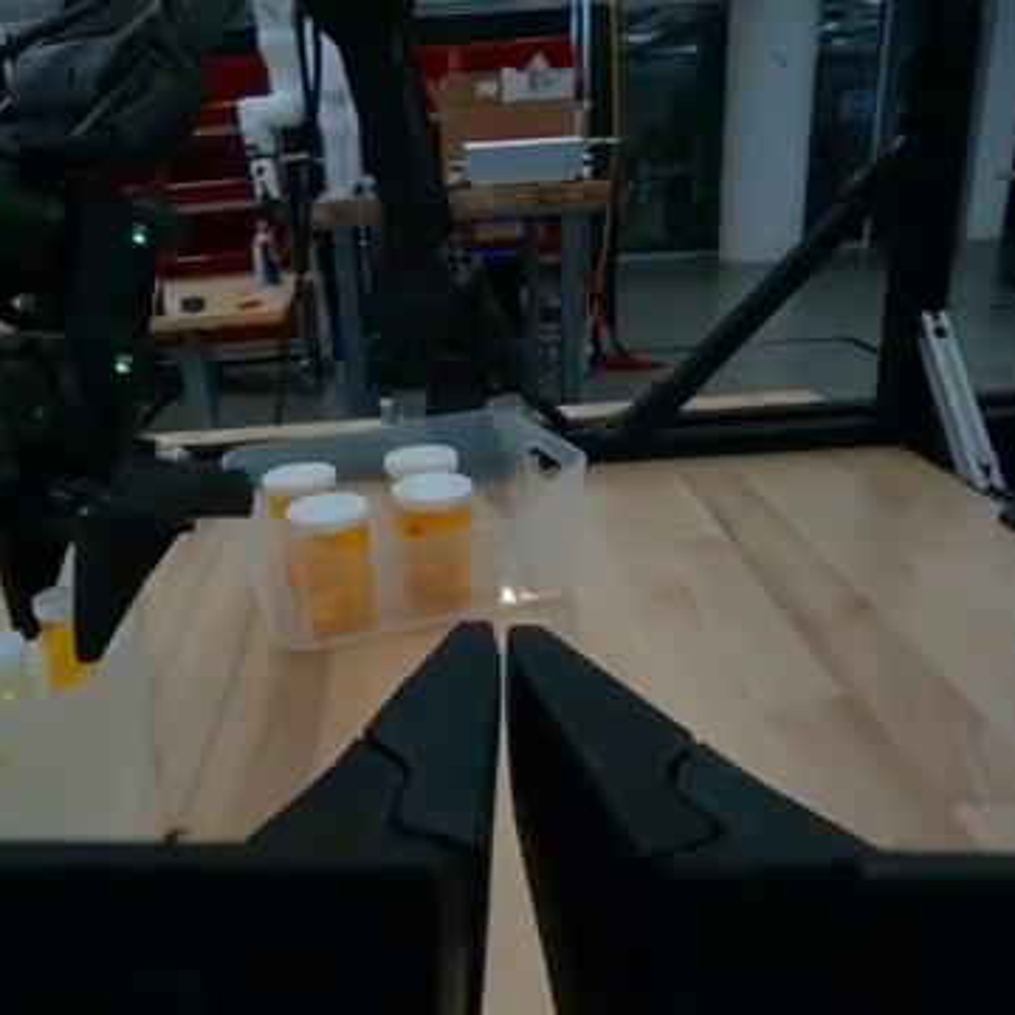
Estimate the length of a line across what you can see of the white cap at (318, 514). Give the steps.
Physical span ≈ 4.5 cm
Edges: (286, 514), (367, 514)
Span in pixels = 367 − 286 = 81 px
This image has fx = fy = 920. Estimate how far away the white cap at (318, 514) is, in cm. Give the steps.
Distance = focal length × physical span ÷ span in pixels = 920 × 4.5 ÷ 81 = 51.1 cm
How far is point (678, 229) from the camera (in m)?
5.358
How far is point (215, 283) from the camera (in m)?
2.655
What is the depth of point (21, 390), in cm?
36.6
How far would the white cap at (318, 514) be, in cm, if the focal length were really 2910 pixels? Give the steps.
Distance = focal length × physical span ÷ span in pixels = 2910 × 4.5 ÷ 81 = 161.7 cm
